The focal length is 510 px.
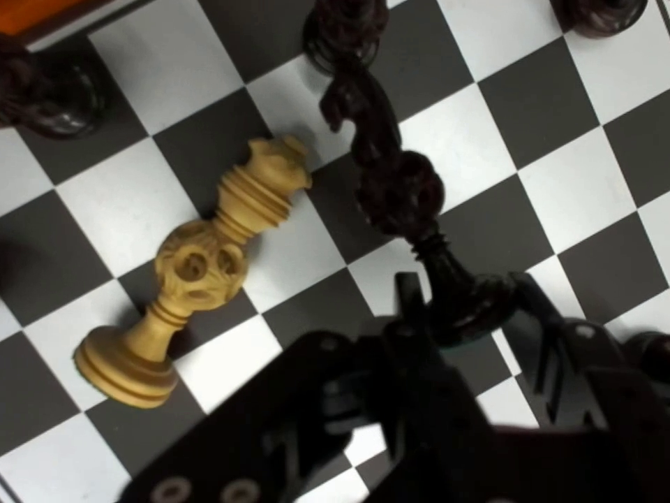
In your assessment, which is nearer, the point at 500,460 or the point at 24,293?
the point at 500,460

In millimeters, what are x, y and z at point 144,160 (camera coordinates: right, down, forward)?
(-70, -34, 195)

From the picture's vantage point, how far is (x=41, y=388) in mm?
205

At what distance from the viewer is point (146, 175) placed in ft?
0.643

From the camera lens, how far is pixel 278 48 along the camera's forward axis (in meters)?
0.192

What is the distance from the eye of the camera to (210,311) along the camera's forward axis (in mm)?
206

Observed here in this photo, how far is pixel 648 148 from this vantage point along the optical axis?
0.667ft

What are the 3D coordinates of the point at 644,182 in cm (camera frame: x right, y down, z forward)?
(13.0, -2.9, 20.5)

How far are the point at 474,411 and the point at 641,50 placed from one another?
7.18 inches

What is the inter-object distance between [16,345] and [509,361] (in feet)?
0.641

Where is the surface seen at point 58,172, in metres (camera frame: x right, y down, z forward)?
(-0.100, -0.029, 0.194)

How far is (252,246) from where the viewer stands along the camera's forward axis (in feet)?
0.666

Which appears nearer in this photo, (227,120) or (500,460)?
(500,460)

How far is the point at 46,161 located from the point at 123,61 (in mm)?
45

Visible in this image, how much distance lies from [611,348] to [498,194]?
0.099 meters

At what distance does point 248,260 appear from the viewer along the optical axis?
7.99 inches

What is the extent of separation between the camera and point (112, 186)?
196 millimetres

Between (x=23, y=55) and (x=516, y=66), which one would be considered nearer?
(x=23, y=55)

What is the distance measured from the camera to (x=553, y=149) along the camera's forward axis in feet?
0.662

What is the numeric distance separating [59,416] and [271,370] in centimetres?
14.1

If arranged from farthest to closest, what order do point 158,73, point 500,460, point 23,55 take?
point 158,73
point 23,55
point 500,460

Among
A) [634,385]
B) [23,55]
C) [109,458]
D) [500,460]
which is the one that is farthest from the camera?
[109,458]

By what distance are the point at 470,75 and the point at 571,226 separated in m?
0.075
